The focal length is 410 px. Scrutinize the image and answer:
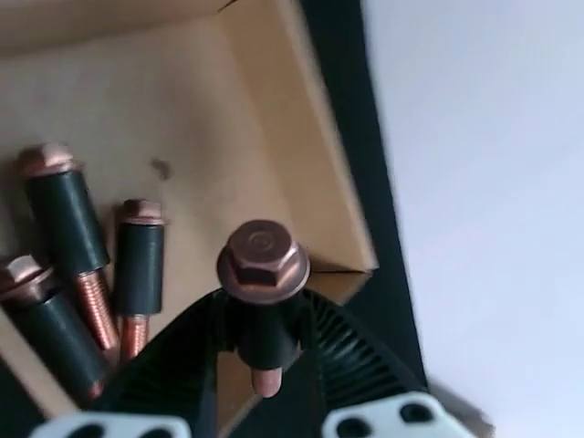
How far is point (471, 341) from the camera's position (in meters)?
0.293

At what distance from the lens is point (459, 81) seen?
0.798 ft

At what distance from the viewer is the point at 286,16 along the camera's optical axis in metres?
0.183

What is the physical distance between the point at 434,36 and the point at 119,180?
194mm

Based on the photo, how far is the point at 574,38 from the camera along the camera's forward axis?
0.203 metres

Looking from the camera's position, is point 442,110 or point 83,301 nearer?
point 83,301

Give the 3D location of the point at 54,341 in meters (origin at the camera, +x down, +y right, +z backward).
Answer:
(0.044, -0.080, -0.141)

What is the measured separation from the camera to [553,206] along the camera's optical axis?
23.4 cm

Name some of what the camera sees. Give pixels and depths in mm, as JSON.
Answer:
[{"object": "open cardboard box", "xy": [275, 109], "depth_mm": 211}, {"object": "black sleeve", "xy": [265, 336], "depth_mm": 107}]

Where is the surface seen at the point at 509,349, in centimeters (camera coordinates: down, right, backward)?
(9.1, 14.8, -27.7)

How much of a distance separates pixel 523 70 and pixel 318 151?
0.392ft

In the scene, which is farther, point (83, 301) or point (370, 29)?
point (370, 29)

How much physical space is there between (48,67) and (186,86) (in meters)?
0.058

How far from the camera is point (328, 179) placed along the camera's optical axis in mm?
213

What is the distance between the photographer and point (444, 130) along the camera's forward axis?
0.845ft

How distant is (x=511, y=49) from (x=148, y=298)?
0.723 feet

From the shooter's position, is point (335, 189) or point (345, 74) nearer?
point (335, 189)

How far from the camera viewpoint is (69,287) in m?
0.152
